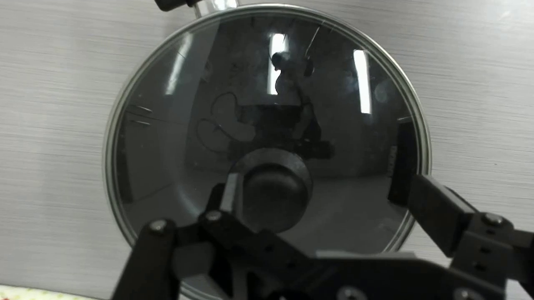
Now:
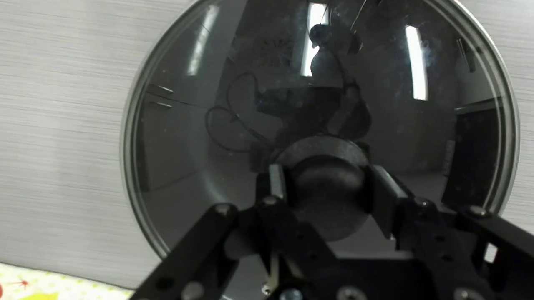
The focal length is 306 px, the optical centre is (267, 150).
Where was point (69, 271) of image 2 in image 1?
[51, 287]
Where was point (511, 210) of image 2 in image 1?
hidden
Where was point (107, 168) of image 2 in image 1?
[87, 187]
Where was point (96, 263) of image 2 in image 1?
[77, 277]
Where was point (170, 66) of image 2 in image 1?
[141, 100]
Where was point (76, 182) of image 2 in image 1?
[58, 202]
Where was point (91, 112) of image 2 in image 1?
[71, 137]
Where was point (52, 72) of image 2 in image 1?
[35, 102]
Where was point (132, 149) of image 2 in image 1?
[109, 171]
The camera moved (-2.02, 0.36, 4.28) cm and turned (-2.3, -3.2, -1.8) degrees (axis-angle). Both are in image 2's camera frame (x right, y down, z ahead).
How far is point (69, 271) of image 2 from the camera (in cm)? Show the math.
Match in image 1: (51, 287)
Lens distortion: small
Without the rotation = (51, 287) rotated by (2.3, 3.2, 1.8) degrees = (75, 262)
Disparity in y = 262 - 271 = -9 px, too small to triangulate
Depth ≈ 36.9 cm
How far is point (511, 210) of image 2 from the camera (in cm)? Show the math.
Match in image 1: hidden, so can't triangulate
Depth ≈ 32.7 cm
